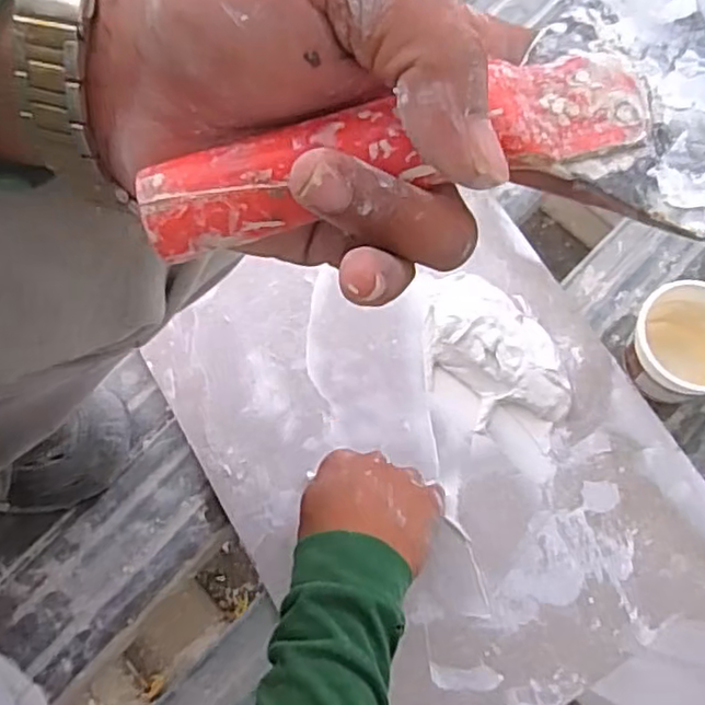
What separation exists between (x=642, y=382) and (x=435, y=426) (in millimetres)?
180

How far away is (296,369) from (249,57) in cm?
47.6

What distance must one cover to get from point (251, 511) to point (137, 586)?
0.350 feet

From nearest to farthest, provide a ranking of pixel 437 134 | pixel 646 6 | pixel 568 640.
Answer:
pixel 437 134, pixel 646 6, pixel 568 640

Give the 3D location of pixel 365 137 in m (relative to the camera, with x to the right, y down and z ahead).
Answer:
(0.003, -0.053, 0.177)

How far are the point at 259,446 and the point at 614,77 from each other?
0.471 metres

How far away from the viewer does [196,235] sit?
0.604 feet

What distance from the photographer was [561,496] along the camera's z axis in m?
0.591

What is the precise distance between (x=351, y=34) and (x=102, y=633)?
545mm

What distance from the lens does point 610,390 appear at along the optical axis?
61.9 centimetres

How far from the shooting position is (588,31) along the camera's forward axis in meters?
0.203

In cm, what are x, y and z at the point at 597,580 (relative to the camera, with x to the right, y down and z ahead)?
(19.4, 18.1, 56.9)

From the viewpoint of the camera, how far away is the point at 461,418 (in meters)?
0.613

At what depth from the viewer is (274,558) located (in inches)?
22.97

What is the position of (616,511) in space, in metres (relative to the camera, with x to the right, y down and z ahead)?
(0.217, 0.131, 0.586)

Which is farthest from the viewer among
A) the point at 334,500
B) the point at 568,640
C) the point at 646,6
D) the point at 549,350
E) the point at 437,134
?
the point at 549,350

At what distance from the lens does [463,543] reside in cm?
58.1

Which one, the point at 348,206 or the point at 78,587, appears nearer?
the point at 348,206

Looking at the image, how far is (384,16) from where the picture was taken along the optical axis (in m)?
0.157

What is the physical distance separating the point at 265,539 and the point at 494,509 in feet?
0.615

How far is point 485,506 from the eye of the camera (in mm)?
593

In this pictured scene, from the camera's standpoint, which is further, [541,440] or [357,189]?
[541,440]

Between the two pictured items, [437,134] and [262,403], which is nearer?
[437,134]
